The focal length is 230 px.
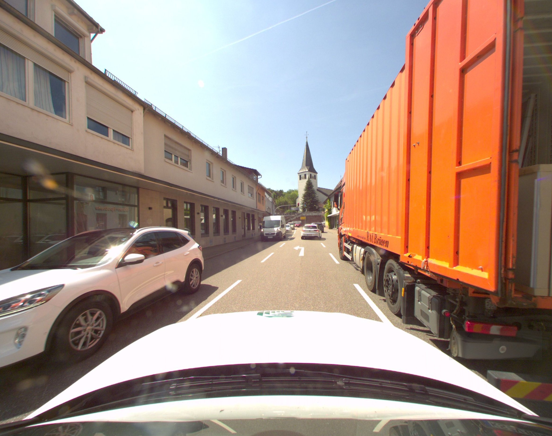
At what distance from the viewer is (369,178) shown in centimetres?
527

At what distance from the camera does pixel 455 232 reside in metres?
2.04

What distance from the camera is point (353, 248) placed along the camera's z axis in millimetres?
7640

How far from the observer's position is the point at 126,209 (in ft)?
30.1

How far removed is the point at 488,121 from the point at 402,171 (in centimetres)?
115

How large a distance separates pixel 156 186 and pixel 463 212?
10.5 m

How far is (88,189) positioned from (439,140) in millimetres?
12212

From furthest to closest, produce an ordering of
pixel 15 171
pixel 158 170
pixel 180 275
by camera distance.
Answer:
pixel 158 170 → pixel 15 171 → pixel 180 275

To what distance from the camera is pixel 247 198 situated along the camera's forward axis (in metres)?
25.2

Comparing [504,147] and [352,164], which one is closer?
[504,147]

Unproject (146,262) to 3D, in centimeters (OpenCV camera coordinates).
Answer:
(-224, 75, 387)

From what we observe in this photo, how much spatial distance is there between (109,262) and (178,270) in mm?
1506

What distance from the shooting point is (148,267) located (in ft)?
12.8

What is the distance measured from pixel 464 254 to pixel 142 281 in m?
4.24

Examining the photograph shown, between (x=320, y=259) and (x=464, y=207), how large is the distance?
26.1 feet

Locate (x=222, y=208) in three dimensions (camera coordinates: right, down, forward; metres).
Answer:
(-4.40, -0.73, 18.42)

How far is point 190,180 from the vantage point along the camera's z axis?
13.9m

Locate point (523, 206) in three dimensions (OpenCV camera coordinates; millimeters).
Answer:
(1796, -84, 1691)

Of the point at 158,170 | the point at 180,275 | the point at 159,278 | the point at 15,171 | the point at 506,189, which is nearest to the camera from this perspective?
the point at 506,189

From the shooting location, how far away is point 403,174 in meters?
2.84

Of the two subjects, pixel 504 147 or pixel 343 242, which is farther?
pixel 343 242

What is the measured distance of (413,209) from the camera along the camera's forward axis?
8.79 feet

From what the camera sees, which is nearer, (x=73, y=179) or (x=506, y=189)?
(x=506, y=189)
